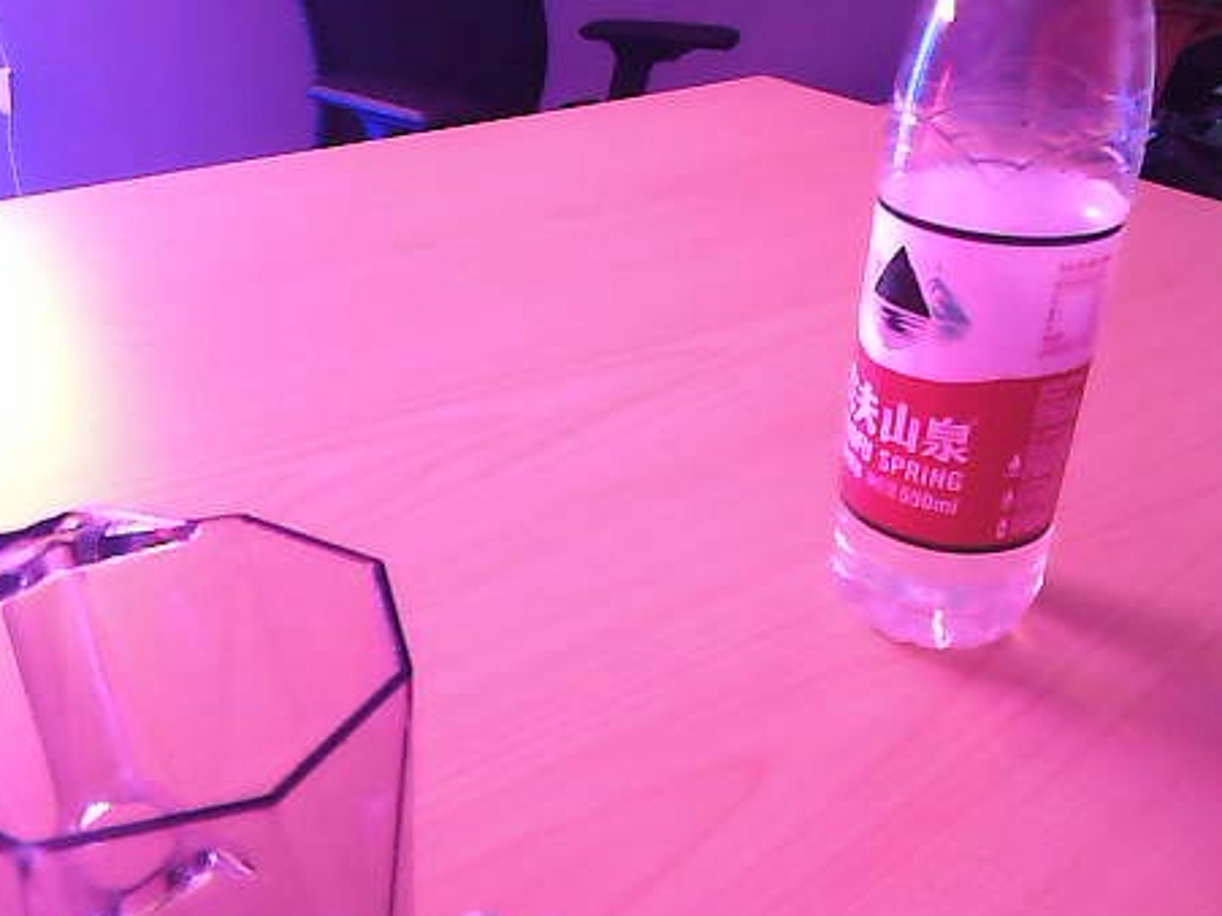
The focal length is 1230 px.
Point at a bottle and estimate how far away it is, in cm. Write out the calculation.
Position in the image: (1022, 98)
Endpoints: (875, 205), (1111, 253)
Apparent size = sqrt((1111 - 875)^2 + (253 - 205)^2) = 241 px
Actual size ≈ 6.0 cm
Depth = focal length * actual size / apparent size = 1230 * 6.0 / 241 = 30.6 cm
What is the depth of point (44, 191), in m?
1.80
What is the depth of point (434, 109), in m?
1.41
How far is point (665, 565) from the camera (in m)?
0.41
